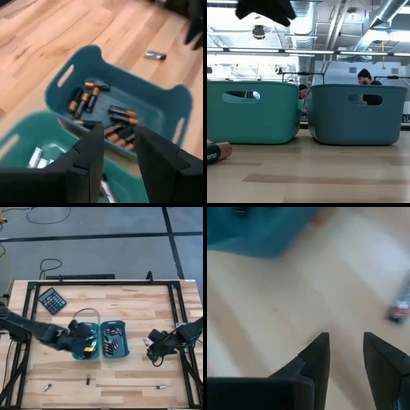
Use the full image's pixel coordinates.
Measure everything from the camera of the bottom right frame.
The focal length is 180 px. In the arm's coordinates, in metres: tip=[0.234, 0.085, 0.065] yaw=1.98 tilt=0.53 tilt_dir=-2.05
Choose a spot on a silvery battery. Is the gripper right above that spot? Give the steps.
Silvery battery: at (406, 296)
Going straight down, the gripper lands at: (364, 332)
Error right in the picture ≈ 0.038 m
Error up in the picture ≈ 0.034 m
Picture right, in the arm's axes = (cos(yaw), sin(yaw)) = (cos(1.98), sin(1.98)) = (-0.398, 0.917)
Picture up, in the arm's axes = (-sin(yaw), cos(yaw)) = (-0.917, -0.398)
Move = error right · picture right + error up · picture up = 0.038 · (-0.398, 0.917) + 0.034 · (-0.917, -0.398) = (-0.046, 0.021) m
New position = tip + move = (0.234, 0.085) + (-0.046, 0.021) = (0.188, 0.106) m
Distance to move = √((-0.046)² + 0.021²) = 0.051 m
Lined up (within 0.02 m)? 0.051 ≥ 0.02, so no
